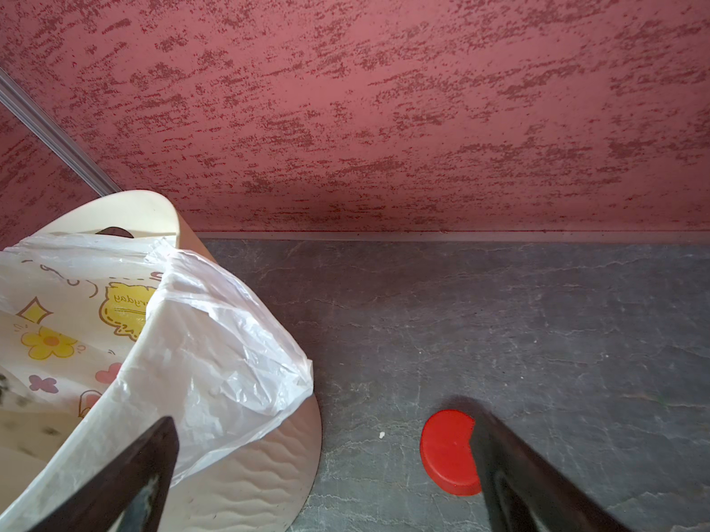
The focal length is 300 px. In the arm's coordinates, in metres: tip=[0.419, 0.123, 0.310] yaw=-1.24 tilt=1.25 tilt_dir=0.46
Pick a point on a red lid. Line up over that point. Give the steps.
Red lid: pixel (445, 441)
Where the gripper would land: (431, 528)
Offset right in the image ≈ 0.031 m
Offset up in the image ≈ 0.060 m
Image right, in the arm's axes = (cos(yaw), sin(yaw)) = (cos(-1.24), sin(-1.24)) = (0.325, -0.946)
Image up, in the arm's axes = (-sin(yaw), cos(yaw)) = (0.946, 0.325)
Move = offset right × image right + offset up × image up = 0.031 × (0.325, -0.946) + 0.060 × (0.946, 0.325) = (0.067, -0.010) m
Goal = tip + move = (0.419, 0.123) + (0.067, -0.010) = (0.486, 0.113) m
Distance to move = √(0.067² + (-0.010)²) = 0.068 m
Already lined up (within 0.02 m)? 0.068 ≥ 0.02, so no
